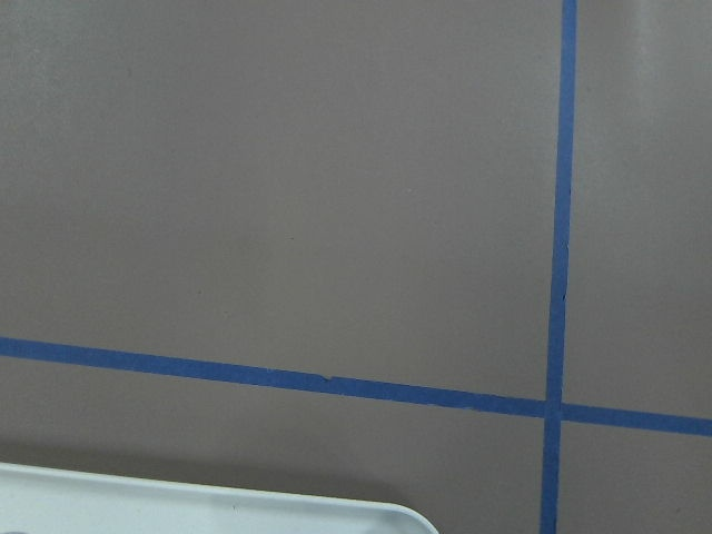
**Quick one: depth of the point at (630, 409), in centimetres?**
30.7cm.

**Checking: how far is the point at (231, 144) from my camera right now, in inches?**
12.5in.

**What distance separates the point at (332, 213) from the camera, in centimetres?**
31.4cm.

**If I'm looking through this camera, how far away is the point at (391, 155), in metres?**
0.324m.

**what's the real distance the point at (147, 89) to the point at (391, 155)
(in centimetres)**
15.6cm.

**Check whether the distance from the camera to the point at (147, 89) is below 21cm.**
Nope.

